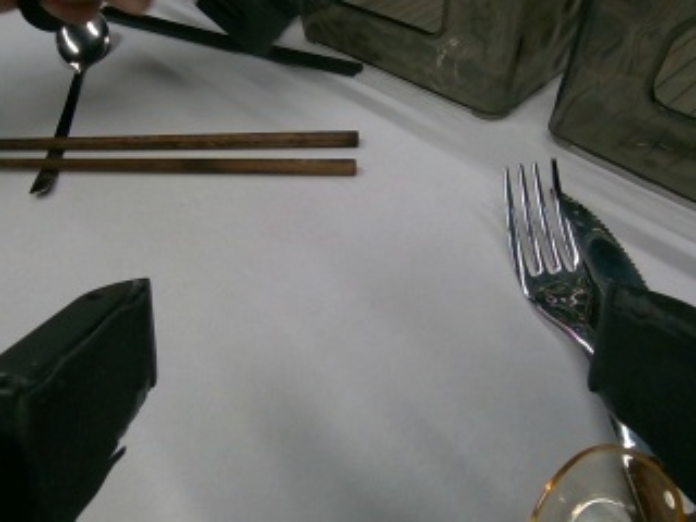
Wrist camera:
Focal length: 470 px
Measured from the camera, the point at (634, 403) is 0.08 m away.
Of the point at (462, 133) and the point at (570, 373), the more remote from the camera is the point at (462, 133).
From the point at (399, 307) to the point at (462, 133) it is 0.10 m.
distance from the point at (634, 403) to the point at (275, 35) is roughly 0.21 m
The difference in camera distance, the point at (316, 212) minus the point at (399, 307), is 0.03 m.
